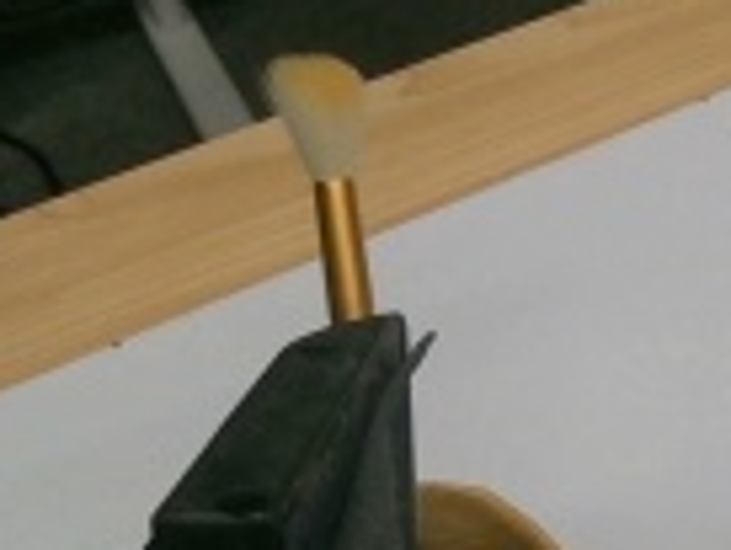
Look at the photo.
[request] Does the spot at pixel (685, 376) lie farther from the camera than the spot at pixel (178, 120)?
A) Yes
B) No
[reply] B)
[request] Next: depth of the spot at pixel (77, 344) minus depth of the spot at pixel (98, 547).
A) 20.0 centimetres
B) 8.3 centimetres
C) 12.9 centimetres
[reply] B)
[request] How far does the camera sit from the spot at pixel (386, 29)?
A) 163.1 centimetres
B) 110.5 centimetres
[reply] A)
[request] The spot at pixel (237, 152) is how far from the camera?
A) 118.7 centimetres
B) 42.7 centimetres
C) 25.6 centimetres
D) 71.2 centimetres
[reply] B)
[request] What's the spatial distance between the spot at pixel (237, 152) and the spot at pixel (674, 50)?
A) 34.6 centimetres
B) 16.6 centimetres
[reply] B)
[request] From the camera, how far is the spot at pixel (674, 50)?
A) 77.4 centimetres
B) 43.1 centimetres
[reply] B)
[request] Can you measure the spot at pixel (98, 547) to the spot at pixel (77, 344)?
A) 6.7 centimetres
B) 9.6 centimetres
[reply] B)
